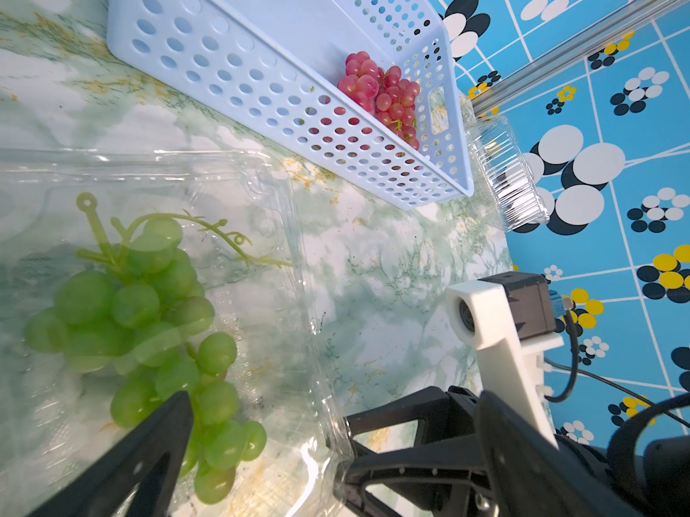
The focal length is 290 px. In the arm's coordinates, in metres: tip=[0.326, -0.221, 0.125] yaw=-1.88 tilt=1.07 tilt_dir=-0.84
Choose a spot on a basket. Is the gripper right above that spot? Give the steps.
Basket: pixel (241, 76)
Spot straight below the gripper: (197, 390)
Error right in the image ≈ -0.022 m (measured parallel to the ground, though from here the point appears right of the landing spot)
Error up in the image ≈ 0.176 m
Image right, in the arm's axes = (cos(yaw), sin(yaw)) = (cos(-1.88), sin(-1.88)) = (-0.304, -0.953)
Image up, in the arm's axes = (-sin(yaw), cos(yaw)) = (0.953, -0.304)
Move = error right × image right + error up × image up = -0.022 × (-0.304, -0.953) + 0.176 × (0.953, -0.304) = (0.174, -0.033) m
Target = tip + move = (0.326, -0.221) + (0.174, -0.033) = (0.500, -0.254) m
Length of the move = √(0.174² + (-0.033)²) = 0.177 m
Lined up (within 0.02 m)? 0.177 ≥ 0.02, so no
